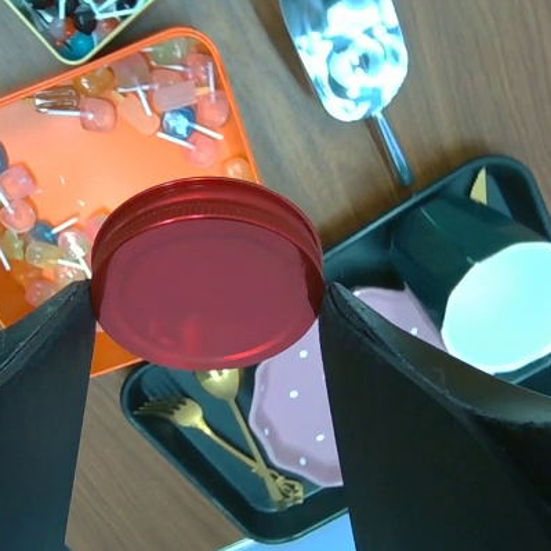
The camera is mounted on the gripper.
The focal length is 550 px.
the small red lid real width = 5.9 cm
the orange tray at (86, 171) depth = 36.2 cm
the metal scoop depth from viewpoint = 29.3 cm
camera range to the small red lid = 13.7 cm
